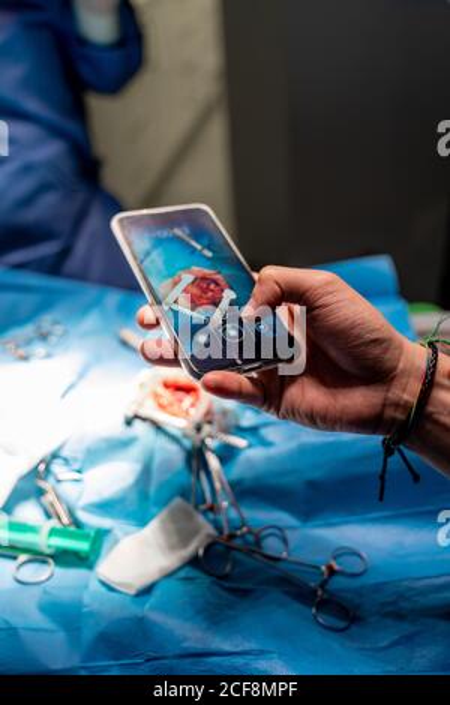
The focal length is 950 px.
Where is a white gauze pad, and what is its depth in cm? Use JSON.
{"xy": [156, 549], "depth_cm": 69.2}
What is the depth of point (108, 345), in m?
0.903
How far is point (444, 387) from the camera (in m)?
0.668
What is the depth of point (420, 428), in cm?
66.5
